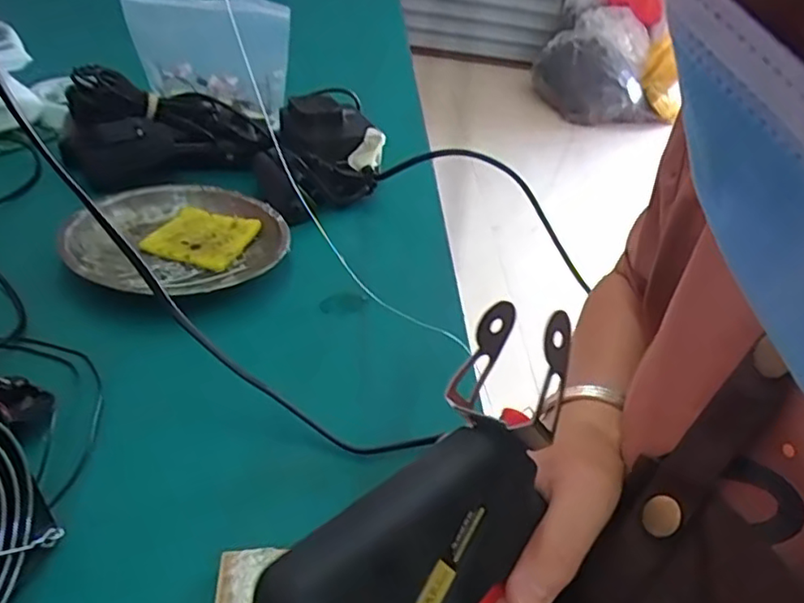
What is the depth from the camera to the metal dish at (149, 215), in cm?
45.9
